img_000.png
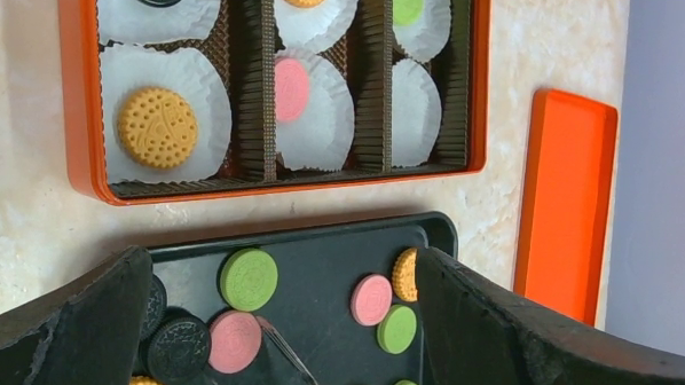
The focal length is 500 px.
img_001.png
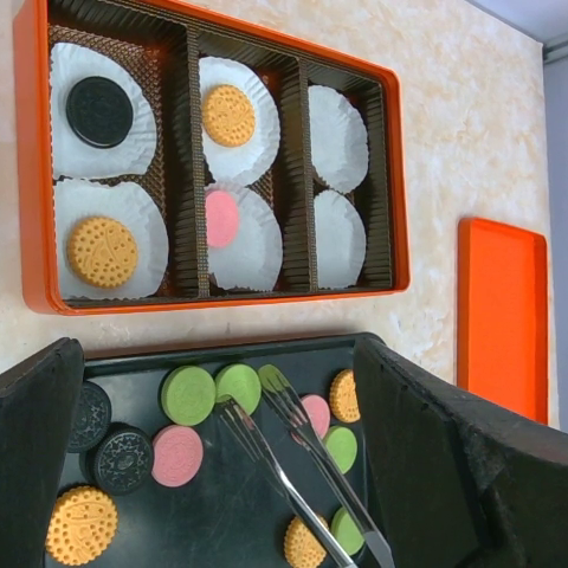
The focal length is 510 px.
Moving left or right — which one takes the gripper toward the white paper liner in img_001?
Left.
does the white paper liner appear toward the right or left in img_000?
Left.
